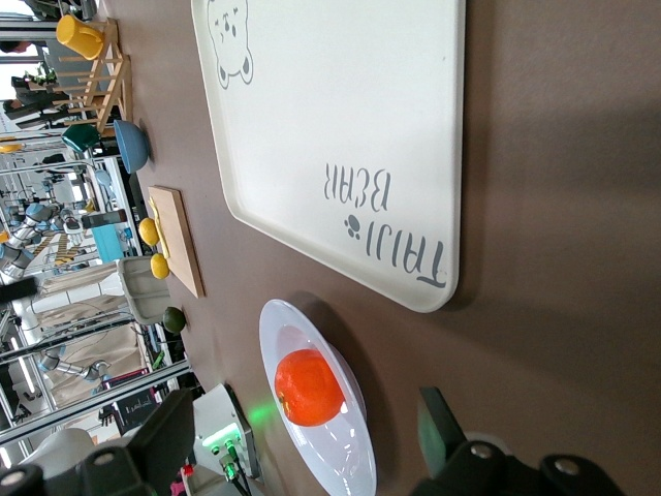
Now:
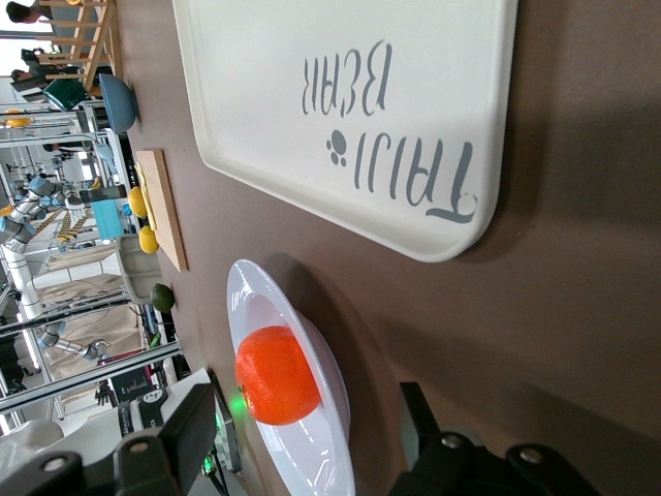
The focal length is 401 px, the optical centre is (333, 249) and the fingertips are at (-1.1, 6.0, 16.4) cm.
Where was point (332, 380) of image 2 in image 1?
[354, 389]
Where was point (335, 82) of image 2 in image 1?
[350, 184]
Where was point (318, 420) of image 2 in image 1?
[341, 422]
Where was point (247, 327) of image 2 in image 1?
[277, 350]
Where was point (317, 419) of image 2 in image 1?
[340, 421]
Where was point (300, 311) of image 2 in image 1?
[325, 338]
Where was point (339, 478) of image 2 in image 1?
[362, 467]
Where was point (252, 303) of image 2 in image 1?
[283, 331]
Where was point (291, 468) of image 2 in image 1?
[319, 461]
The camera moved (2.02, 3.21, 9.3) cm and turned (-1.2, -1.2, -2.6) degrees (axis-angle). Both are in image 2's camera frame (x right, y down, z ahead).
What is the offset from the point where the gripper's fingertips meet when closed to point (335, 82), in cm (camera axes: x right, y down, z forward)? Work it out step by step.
Match in image 1: (350, 184)
Lens distortion: small
Without the rotation = (350, 184) rotated by (1.2, 1.2, 2.6) degrees = (362, 176)
Parallax in y = 176 - 82 = 94 px
Pixels from centre = 176 - 249 = -73 px
Depth = (focal length * move down - pixels from centre * move ahead) / parallax = (401 * 3.21 - (-73) * 9.3) / 94 = (1287.21 - (-678.9)) / 94 = 1966.11 / 94 = 20.9 cm
Right of the camera = (x - centre x) * depth / focal length = (335 - 333) * 20.9 / 401 = 0.1 cm
Down from the camera = (y - centre y) * depth / focal length = (82 - 249) * 20.9 / 401 = -8.7 cm
From the fingertips = (right, down, depth) - fingertips = (0.1, -8.7, 20.9) - (-1.1, 6.0, 16.4) = (1.2, -14.7, 4.5) cm
Between the fingers? no
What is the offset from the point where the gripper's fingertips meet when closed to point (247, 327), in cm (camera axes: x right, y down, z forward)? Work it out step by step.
Match in image 1: (277, 350)
Lens distortion: small
Without the rotation = (277, 350) rotated by (1.2, 1.2, 2.6) degrees = (281, 338)
Parallax in x = 281 - 247 = 34 px
Pixels from centre = 281 - 333 = -52 px
Depth = (focal length * move right - pixels from centre * move ahead) / parallax = (401 * 2.02 - (-52) * 9.3) / 34 = (810.02 - (-483.6)) / 34 = 1293.62 / 34 = 38.0 cm
Right of the camera = (x - centre x) * depth / focal length = (247 - 333) * 38.0 / 401 = -8.1 cm
Down from the camera = (y - centre y) * depth / focal length = (327 - 249) * 38.0 / 401 = 7.4 cm
From the fingertips = (right, down, depth) - fingertips = (-8.1, 7.4, 38.0) - (-1.1, 6.0, 16.4) = (-7.0, 1.4, 21.6) cm
Between the fingers? no
